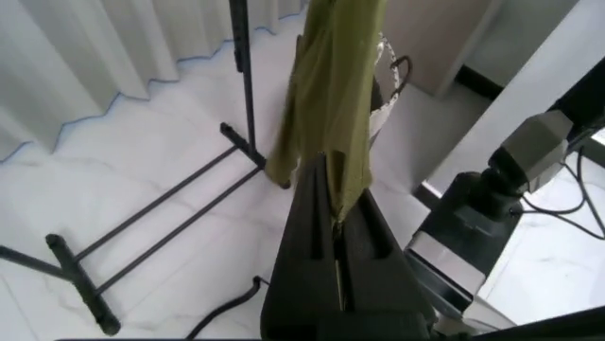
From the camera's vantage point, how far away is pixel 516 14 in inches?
50.09

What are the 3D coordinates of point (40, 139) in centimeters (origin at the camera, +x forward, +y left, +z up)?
(112.4, 97.9, 12.0)

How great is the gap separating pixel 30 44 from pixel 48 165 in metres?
0.444

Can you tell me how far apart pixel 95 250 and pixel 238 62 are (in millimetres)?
787

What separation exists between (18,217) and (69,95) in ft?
1.564

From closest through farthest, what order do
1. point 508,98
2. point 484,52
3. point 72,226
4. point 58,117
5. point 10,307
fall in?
1. point 508,98
2. point 10,307
3. point 72,226
4. point 58,117
5. point 484,52

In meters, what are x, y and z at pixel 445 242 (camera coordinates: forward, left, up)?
(0.607, -0.288, -0.140)

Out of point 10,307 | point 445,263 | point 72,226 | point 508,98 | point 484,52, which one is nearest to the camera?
point 445,263

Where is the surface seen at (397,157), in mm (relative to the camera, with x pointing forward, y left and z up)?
(1344, -422, 62)

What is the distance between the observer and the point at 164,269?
1004mm

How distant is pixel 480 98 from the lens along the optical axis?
1603mm

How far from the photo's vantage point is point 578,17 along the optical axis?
567 millimetres

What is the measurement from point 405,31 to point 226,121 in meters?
0.958

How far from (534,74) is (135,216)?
1243 millimetres

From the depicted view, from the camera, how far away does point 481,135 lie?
86.5 centimetres

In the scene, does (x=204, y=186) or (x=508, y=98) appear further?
(x=204, y=186)

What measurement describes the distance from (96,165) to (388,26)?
1.443m

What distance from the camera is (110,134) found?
126.7cm

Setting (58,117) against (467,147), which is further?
(58,117)

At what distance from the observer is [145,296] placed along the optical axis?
37.61 inches

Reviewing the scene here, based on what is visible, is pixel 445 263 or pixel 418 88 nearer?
pixel 445 263

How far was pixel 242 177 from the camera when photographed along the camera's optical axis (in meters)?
1.211

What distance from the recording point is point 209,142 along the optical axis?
1.288m
